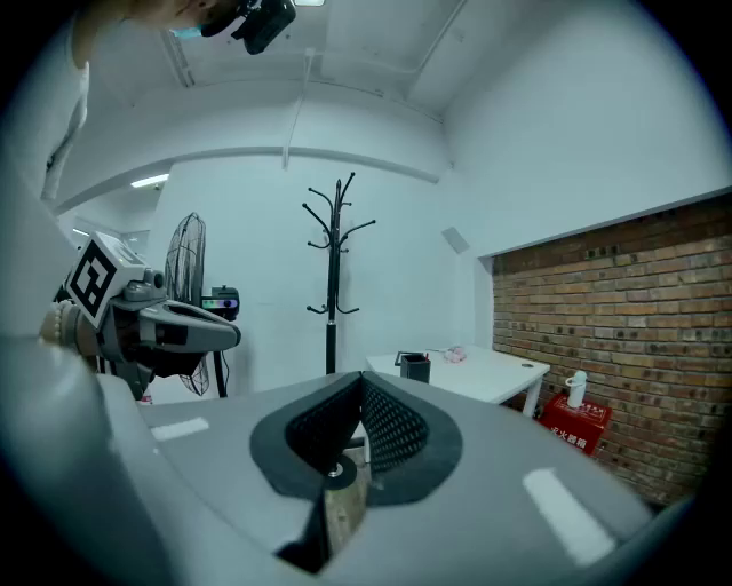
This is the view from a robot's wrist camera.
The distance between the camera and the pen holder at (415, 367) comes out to 565 mm.
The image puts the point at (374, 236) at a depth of 1107 mm.
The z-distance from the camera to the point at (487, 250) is 1028 mm.
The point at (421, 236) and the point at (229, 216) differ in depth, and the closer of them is the point at (229, 216).
